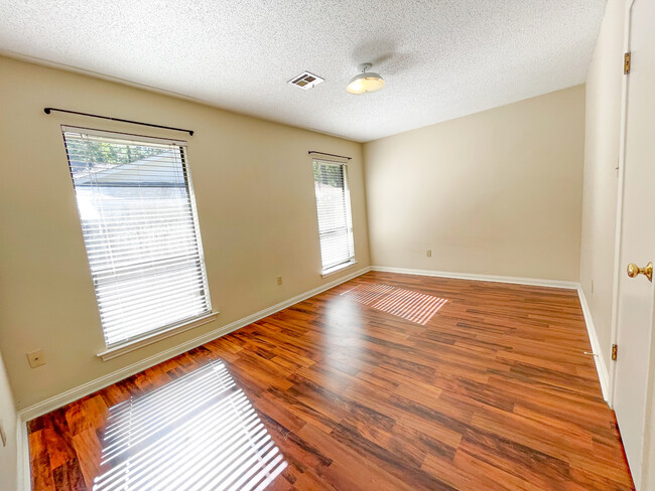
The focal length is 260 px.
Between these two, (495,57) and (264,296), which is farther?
(264,296)

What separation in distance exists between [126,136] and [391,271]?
4.30 meters

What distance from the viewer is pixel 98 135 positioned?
2.10 metres

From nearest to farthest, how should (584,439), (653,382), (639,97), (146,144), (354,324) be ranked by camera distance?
(653,382) → (639,97) → (584,439) → (146,144) → (354,324)

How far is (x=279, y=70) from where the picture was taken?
2.22 metres

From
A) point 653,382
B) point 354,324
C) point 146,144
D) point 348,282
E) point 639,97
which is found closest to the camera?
point 653,382

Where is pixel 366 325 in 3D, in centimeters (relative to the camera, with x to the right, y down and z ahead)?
(42, 87, 287)

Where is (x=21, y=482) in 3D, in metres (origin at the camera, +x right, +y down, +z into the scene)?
(-1.49, 1.16, 1.29)

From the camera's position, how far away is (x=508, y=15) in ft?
5.81

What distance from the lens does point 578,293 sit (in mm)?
3164

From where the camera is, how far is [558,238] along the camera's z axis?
339 centimetres

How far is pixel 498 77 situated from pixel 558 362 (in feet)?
8.77

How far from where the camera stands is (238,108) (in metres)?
2.93

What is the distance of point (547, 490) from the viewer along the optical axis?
3.67 ft

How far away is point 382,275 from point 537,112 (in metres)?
3.17

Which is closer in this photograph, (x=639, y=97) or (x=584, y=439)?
(x=639, y=97)

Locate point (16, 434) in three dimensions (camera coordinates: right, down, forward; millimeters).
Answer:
(-1817, 1104, 1548)

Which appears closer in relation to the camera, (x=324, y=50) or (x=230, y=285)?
(x=324, y=50)

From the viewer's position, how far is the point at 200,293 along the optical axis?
2764mm

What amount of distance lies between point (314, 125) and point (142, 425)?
3.65m

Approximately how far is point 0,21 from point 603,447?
3842 millimetres

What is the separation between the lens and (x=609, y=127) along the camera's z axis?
174cm

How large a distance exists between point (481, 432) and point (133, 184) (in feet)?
10.0
